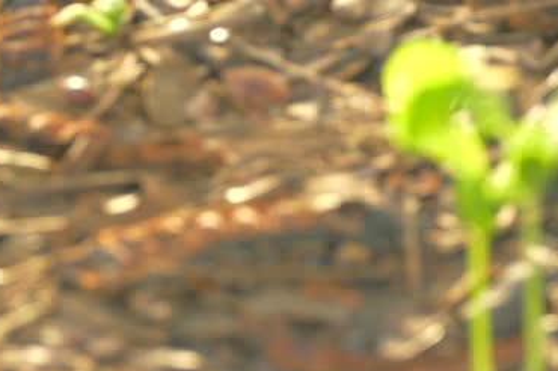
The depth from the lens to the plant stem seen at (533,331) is 11.9 inches.
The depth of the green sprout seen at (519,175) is 11.3 inches.
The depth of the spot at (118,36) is 15.6 inches.
